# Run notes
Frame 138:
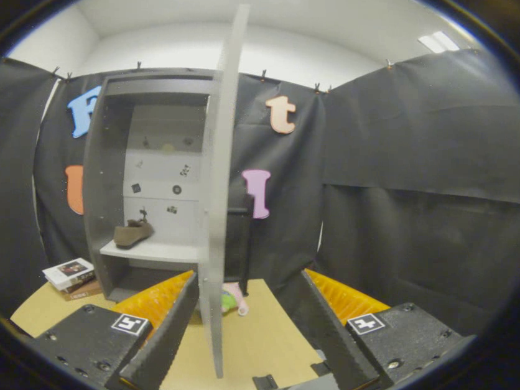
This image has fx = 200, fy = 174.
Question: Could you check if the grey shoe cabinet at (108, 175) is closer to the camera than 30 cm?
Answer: no

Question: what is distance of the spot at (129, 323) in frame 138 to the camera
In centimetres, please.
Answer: Looks like 5.8 cm.

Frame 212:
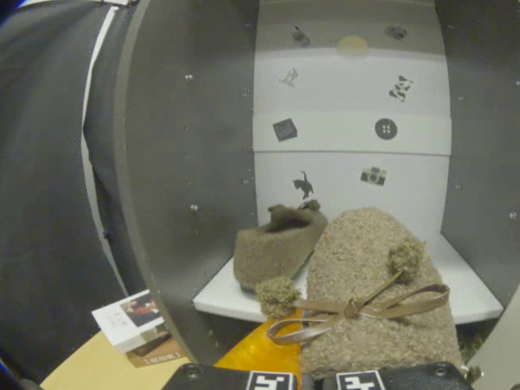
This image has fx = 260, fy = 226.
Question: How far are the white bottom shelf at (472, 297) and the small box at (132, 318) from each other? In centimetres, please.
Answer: Best guess: 63.3 cm.

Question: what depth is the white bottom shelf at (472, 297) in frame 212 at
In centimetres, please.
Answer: The depth is 19.7 cm.

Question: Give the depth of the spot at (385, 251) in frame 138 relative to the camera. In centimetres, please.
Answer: I'd say 86.3 cm.

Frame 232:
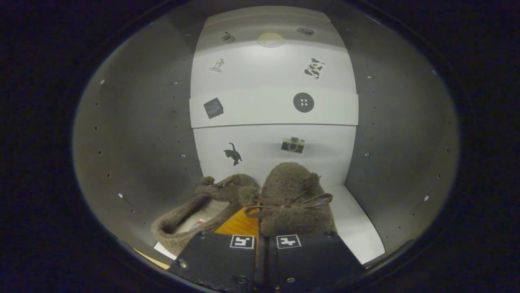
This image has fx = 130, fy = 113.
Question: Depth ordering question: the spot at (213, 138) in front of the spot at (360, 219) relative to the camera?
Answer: no

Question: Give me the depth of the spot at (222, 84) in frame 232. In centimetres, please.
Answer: I'd say 22.0 cm.

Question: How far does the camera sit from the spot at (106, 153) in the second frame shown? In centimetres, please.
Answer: That's 80.9 cm.

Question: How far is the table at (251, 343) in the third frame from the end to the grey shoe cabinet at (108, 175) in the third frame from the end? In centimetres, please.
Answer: approx 82.2 cm

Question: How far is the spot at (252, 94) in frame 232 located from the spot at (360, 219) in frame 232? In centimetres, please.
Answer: My estimate is 33.2 cm.

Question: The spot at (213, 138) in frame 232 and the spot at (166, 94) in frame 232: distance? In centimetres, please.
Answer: I'd say 14.0 cm.

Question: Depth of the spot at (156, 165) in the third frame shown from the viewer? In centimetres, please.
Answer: It's 15.3 cm away.

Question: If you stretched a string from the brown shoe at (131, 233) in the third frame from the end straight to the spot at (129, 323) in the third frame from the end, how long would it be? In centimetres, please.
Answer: I'd say 63.4 cm.

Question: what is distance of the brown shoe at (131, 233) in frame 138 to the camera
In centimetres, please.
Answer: Roughly 57.0 cm.

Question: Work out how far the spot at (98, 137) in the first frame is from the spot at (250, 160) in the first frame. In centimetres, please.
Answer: Approximately 85.9 cm.

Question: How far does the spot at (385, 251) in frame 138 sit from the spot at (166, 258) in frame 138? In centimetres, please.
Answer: I get 98.8 cm.

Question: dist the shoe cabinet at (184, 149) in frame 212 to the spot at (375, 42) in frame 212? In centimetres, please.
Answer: Approximately 39.3 cm.

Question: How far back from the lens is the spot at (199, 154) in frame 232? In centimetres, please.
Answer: Somewhere near 27.2 cm.

